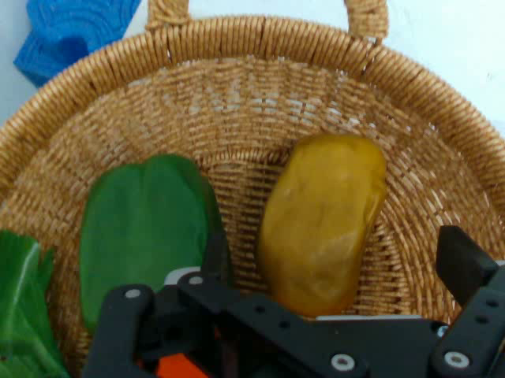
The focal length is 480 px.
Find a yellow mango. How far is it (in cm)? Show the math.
Position in the image: (323, 225)
Endpoints: (266, 206), (367, 237)
Span in pixels = sqrt((367 - 266)**2 + (237 - 206)**2) = 106 px
True span ~ 4.9 cm
Depth = focal length * true span / span in pixels = 480 * 4.9 / 106 = 22.2 cm
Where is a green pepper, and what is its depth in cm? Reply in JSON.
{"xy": [142, 229], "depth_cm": 21.0}
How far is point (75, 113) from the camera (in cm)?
24.3
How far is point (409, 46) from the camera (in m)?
0.317
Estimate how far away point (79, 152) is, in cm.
25.3
